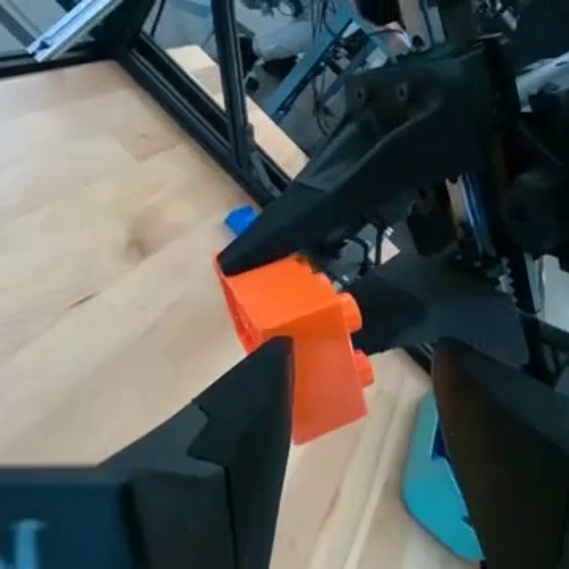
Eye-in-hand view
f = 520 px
The horizontal offset in the image from the tool tip to the orange block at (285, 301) is 0.016 m to the left.
The gripper's remaining advance to be level with the orange block is 0.018 m.
In end-effector coordinates, the vertical delta from the gripper's pointing axis to the orange block is 0.008 m up.
